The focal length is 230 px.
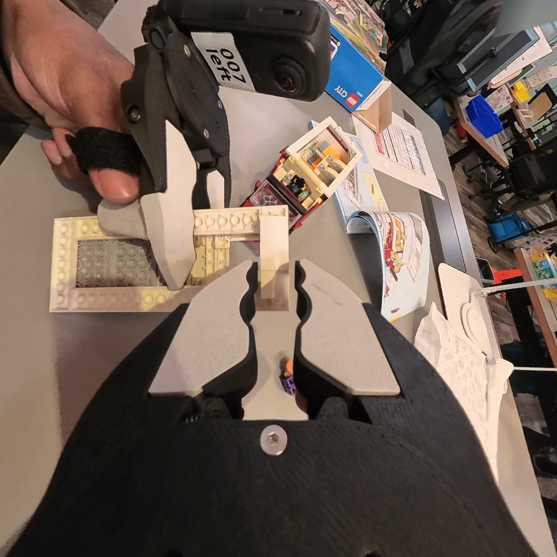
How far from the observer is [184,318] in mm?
87

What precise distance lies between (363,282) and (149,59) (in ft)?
1.000

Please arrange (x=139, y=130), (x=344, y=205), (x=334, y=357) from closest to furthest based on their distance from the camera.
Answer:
(x=334, y=357) → (x=139, y=130) → (x=344, y=205)

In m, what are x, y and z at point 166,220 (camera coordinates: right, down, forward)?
(-0.060, -0.031, 0.125)

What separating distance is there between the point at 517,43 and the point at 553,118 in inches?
145.94

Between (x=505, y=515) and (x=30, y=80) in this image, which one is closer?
(x=505, y=515)

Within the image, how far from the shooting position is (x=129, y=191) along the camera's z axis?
0.131 meters

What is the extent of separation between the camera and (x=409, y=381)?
0.215 feet

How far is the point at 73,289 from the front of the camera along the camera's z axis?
0.493ft

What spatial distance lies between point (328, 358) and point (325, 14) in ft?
0.560

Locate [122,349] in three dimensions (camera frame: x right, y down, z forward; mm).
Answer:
(-115, 52, 173)

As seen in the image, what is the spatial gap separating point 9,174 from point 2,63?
0.227 feet

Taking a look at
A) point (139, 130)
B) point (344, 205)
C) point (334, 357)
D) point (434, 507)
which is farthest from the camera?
point (344, 205)

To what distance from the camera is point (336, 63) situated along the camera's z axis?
0.397m

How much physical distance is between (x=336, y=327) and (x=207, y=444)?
0.053 meters

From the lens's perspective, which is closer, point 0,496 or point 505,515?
point 505,515

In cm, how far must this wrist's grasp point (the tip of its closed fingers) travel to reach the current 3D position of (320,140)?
24.3

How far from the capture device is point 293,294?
10.43 inches

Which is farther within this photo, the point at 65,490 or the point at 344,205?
the point at 344,205

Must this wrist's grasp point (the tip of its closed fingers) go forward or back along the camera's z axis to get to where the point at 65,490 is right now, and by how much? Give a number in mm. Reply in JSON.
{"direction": "back", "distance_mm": 99}

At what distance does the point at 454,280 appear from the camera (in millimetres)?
457

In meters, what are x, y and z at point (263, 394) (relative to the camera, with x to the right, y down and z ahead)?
(-0.013, 0.106, 0.214)

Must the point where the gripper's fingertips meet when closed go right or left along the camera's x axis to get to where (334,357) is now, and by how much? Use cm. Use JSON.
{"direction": "right", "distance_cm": 1.8}

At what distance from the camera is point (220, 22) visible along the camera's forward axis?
13.0 cm

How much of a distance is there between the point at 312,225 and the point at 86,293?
24.9 cm

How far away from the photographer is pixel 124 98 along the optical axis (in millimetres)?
115

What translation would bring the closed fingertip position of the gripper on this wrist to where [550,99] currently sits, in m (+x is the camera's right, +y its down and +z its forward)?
(3.936, -2.575, 3.236)
